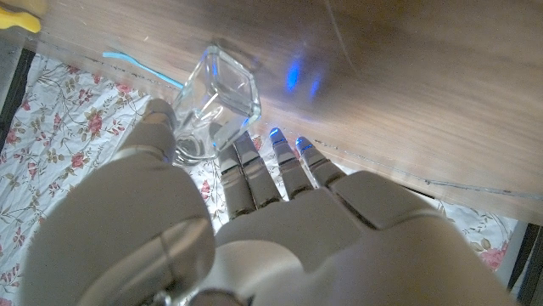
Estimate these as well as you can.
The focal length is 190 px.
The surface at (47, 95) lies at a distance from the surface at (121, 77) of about 0.44 m.
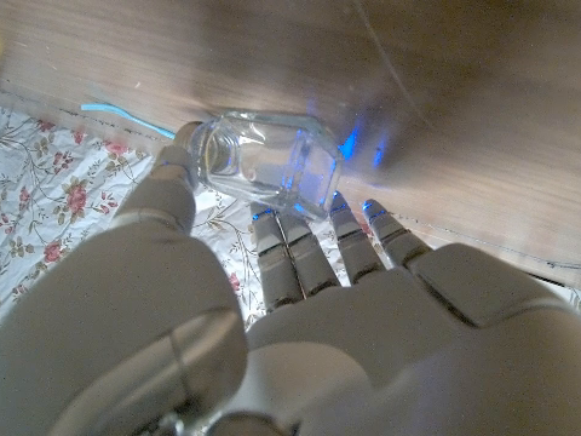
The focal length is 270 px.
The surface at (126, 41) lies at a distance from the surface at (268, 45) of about 0.07 m.
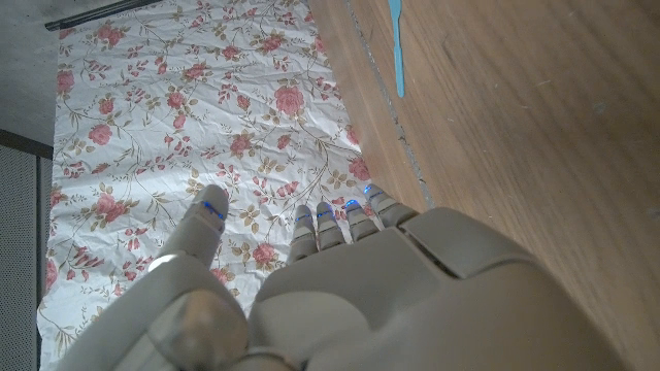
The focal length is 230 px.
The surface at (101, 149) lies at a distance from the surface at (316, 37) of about 0.67 m.
